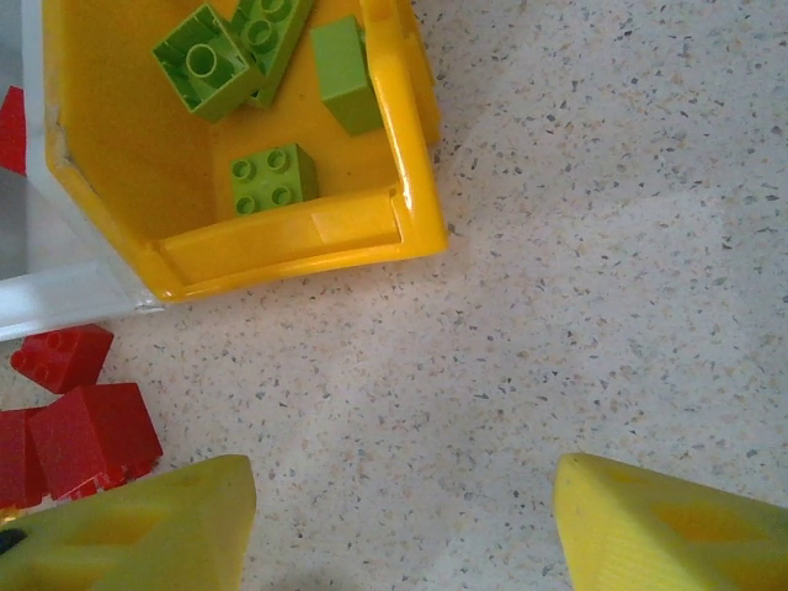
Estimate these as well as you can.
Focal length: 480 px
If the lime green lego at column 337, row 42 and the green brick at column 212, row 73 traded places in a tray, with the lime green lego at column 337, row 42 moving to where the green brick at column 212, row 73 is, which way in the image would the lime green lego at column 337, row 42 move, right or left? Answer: left
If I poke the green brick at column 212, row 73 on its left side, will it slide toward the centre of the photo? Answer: yes
